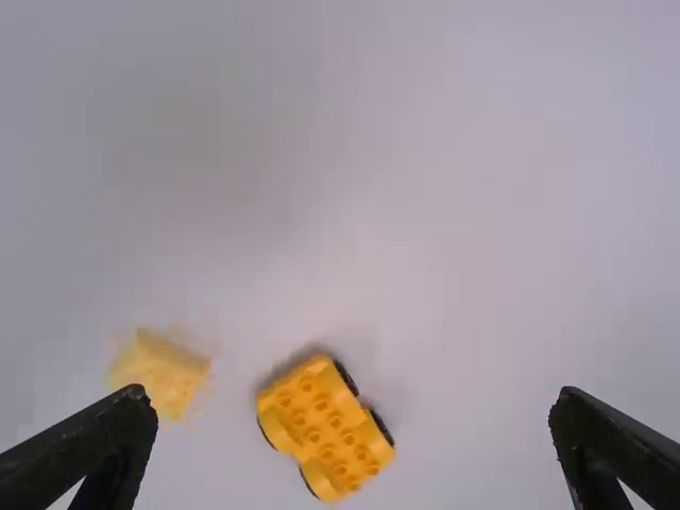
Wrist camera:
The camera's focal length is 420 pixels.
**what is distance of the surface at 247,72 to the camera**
21.9cm

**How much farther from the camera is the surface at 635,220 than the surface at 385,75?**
7.1cm

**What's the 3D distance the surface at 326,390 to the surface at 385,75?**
18.7cm

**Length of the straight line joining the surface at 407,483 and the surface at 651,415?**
23.2cm

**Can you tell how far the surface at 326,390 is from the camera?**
24.7cm

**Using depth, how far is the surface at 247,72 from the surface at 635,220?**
29.1cm

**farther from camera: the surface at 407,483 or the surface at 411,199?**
the surface at 407,483

